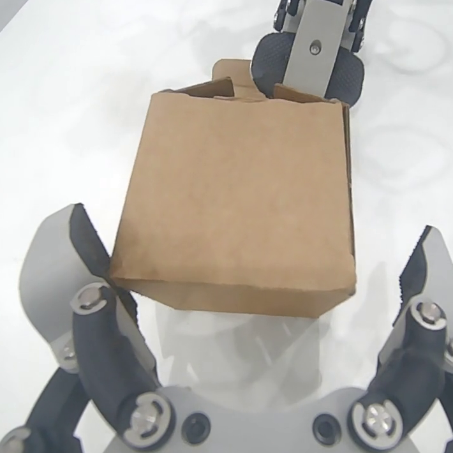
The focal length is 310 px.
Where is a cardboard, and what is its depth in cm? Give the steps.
Pixel: (237, 214)
Endpoints: (131, 180), (350, 194)
Size in pixels = sqrt((350 - 131)^2 + (194 - 180)^2) = 219 px
True size ≈ 7.8 cm
Depth = focal length * true size / size in pixels = 310 * 7.8 / 219 = 11.0 cm
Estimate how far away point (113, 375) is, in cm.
6.4
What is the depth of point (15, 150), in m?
0.213
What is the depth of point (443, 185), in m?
0.203
